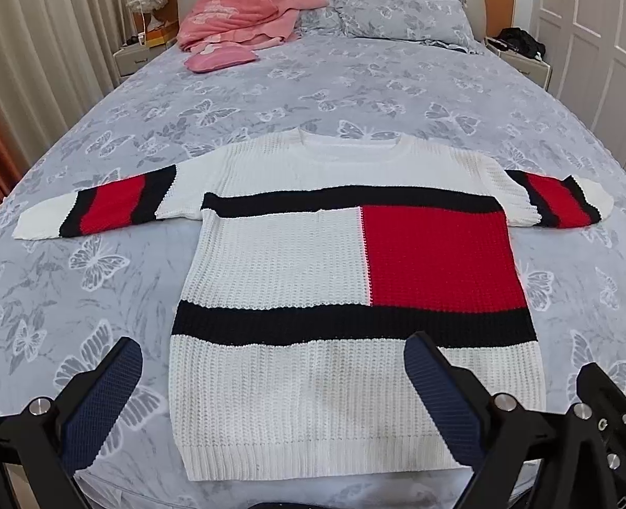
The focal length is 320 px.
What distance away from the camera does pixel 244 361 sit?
0.312 meters

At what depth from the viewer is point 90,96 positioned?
1.376m

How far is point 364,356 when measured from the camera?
31.5cm

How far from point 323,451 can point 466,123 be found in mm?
722

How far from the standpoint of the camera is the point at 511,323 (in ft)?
1.073

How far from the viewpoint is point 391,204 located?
0.453 m

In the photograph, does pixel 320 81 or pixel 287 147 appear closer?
pixel 287 147

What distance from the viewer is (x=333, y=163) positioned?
52.6cm

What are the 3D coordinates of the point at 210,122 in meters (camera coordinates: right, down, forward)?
(-0.223, -0.295, 0.646)

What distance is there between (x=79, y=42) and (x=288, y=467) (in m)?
2.070

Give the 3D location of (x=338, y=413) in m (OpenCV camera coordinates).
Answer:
(0.028, 0.150, 0.280)

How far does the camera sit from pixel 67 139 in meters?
0.656

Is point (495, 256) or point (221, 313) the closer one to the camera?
point (221, 313)

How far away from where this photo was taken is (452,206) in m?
0.451

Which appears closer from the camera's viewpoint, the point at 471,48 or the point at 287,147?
the point at 287,147

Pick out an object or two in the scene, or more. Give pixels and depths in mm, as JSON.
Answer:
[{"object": "knitted sweater", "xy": [288, 264], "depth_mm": 388}, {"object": "bed", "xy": [324, 81], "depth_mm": 800}, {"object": "pink garment", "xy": [241, 15], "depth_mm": 1104}]

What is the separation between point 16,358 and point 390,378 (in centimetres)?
47.4

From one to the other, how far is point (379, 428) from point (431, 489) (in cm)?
8.6
